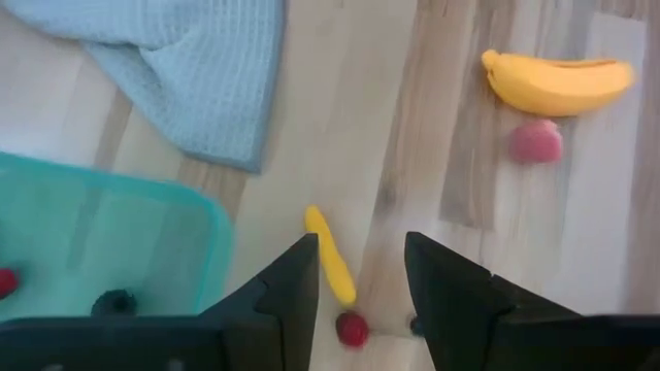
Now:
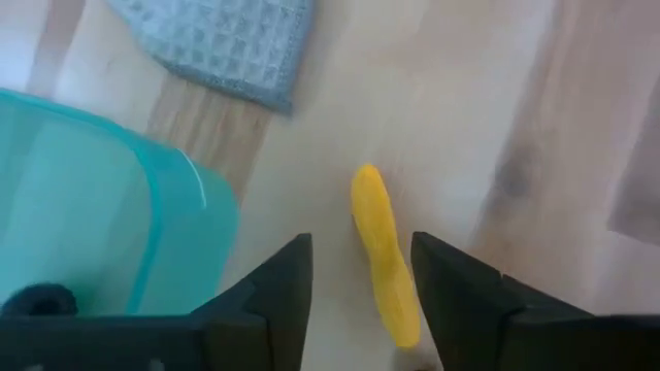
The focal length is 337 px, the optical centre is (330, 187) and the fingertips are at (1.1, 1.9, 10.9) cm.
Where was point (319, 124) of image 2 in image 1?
[276, 180]
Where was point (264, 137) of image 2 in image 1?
[245, 189]
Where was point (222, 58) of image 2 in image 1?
[219, 146]
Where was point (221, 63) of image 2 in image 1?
[218, 149]
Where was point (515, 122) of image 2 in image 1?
[384, 166]
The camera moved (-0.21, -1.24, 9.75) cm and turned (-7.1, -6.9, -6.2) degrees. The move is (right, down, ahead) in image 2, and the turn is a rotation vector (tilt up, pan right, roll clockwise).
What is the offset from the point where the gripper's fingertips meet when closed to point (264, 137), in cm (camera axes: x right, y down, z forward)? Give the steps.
In image 1: (245, 189)
Lens distortion: small
Corrected for the turn = (245, 189) rotated by (7.1, 6.9, 6.2) degrees = (289, 141)
Parallax in x = 289 - 264 = 25 px
Pixels from centre = 289 - 330 = -41 px
Depth = (focal length * move right - pixels from centre * move ahead) / parallax = (337 * (-0.21) - (-41) * 9.75) / 25 = (-70.77 - (-399.75)) / 25 = 328.98 / 25 = 13.2 cm
Right of the camera = (x - centre x) * depth / focal length = (264 - 330) * 13.2 / 337 = -2.6 cm
Down from the camera = (y - centre y) * depth / focal length = (137 - 187) * 13.2 / 337 = -2.0 cm
Offset = (right, down, depth) - fingertips = (-2.6, -2.0, 13.2) - (1.1, 1.9, 10.9) = (-3.7, -3.9, 2.3) cm
Between the fingers? no
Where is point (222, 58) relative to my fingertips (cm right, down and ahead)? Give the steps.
In image 1: (219, 146)
Lens distortion: small
Corrected for the turn = (219, 146) rotated by (7.1, 6.9, 6.2) degrees = (268, 95)
Parallax in x = 268 - 222 = 46 px
Pixels from centre = 268 - 330 = -62 px
Depth = (focal length * move right - pixels from centre * move ahead) / parallax = (337 * (-0.21) - (-62) * 9.75) / 46 = (-70.77 - (-604.5)) / 46 = 533.73 / 46 = 11.6 cm
Right of the camera = (x - centre x) * depth / focal length = (222 - 330) * 11.6 / 337 = -3.7 cm
Down from the camera = (y - centre y) * depth / focal length = (58 - 187) * 11.6 / 337 = -4.4 cm
Offset = (right, down, depth) - fingertips = (-3.7, -4.4, 11.6) - (1.1, 1.9, 10.9) = (-4.8, -6.3, 0.7) cm
Between the fingers? no
